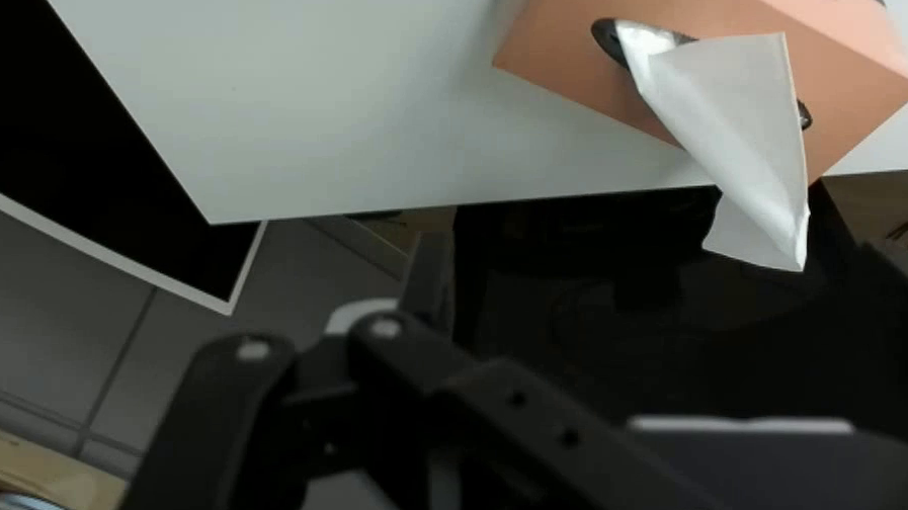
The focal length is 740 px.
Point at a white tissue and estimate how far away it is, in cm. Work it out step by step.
Location: (713, 84)
Edges: (702, 40), (745, 260)
Span in the image = √((745 − 702)² + (260 − 40)²) = 224 px
Physical span ≈ 12.6 cm
Distance = focal length × physical span ÷ span in the image = 740 × 12.6 ÷ 224 = 41.6 cm
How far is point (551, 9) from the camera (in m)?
0.420
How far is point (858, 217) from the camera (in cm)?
174.3
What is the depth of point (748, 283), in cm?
83.2
